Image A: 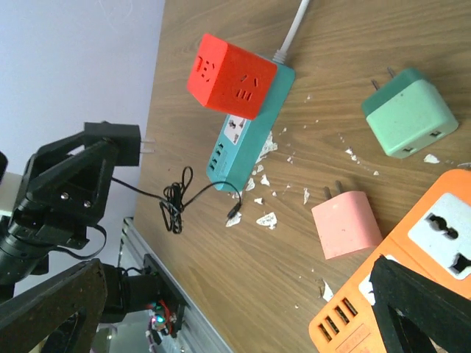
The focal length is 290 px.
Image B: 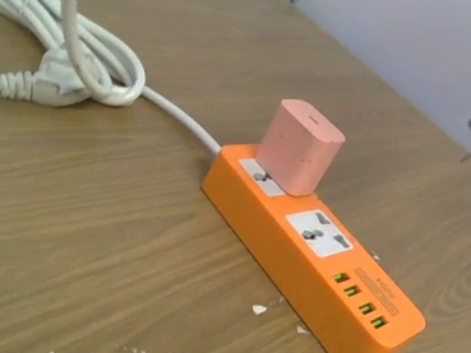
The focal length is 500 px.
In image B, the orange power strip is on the right.
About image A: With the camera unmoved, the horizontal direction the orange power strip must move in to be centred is left.
